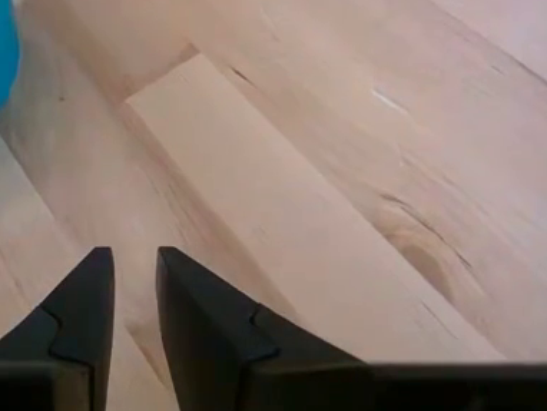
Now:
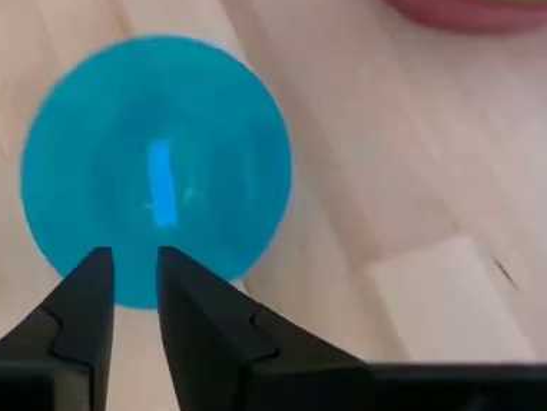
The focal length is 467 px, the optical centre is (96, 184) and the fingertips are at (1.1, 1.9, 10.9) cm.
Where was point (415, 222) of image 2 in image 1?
[157, 53]
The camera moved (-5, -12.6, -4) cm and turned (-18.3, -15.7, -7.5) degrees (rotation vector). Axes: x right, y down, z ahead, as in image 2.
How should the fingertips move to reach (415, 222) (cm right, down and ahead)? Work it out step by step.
Match in image 1: (157, 53)
Lens distortion: small
Corrected for the turn = (157, 53) rotated by (18.3, 15.7, 7.5) degrees = (353, -132)
Disparity in y = -132 - 222 = -354 px
Pixels from centre = -132 - 184 = -316 px
Depth = (focal length * move down - pixels from centre * move ahead) / disparity = (467 * (-12.6) - (-316) * (-4)) / (-354) = (-5884.2 - 1264) / (-354) = -7148.2 / (-354) = 20.2 cm
Right of the camera ~ 14.0 cm
Down from the camera ~ 1.7 cm
From the fingertips = (right, down, depth) - fingertips = (14.0, 1.7, 20.2) - (1.1, 1.9, 10.9) = (12.9, -0.2, 9.3) cm
Between the fingers? no
